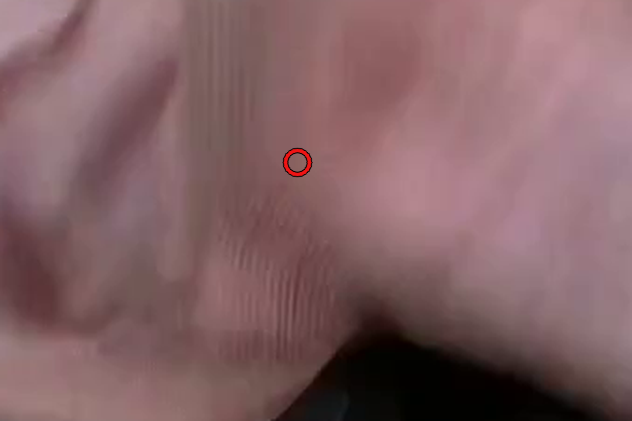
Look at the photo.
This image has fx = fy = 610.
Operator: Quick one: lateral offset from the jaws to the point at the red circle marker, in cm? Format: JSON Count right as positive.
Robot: {"right_cm": -1.8}
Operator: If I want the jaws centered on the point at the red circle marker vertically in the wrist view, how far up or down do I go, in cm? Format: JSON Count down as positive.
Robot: {"down_cm": -3.2}
